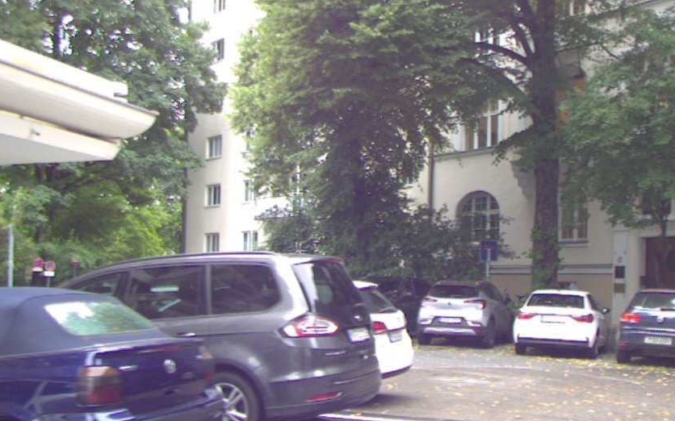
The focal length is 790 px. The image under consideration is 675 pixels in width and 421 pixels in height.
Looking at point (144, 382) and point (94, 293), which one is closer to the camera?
point (144, 382)

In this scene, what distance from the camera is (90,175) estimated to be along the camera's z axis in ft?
148

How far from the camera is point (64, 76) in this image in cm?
1104

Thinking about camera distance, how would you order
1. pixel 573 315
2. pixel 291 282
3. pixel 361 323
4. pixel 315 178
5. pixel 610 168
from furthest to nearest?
pixel 315 178 → pixel 610 168 → pixel 573 315 → pixel 361 323 → pixel 291 282

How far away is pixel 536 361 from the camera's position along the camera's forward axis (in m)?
14.2

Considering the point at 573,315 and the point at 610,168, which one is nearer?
the point at 573,315

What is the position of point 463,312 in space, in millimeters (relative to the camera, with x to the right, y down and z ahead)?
(2919, 2295, 18508)

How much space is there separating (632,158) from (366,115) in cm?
766

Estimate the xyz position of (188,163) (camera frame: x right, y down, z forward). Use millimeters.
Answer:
(-7687, -2321, 41092)

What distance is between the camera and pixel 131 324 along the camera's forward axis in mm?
5750

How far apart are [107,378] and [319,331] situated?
2641mm

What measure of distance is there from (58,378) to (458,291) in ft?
48.7

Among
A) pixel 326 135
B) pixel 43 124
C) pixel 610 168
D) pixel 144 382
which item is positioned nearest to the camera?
pixel 144 382

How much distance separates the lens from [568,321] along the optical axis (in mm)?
16500

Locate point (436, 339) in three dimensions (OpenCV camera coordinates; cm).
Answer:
(236, 299, 1899)

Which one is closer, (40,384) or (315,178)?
(40,384)

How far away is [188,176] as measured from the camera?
4878 centimetres

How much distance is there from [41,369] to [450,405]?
549cm

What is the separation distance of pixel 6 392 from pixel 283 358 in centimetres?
268

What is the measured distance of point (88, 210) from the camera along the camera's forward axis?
46707mm

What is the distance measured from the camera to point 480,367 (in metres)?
13.1

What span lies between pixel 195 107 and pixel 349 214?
2057 cm

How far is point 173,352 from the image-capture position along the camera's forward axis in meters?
5.46
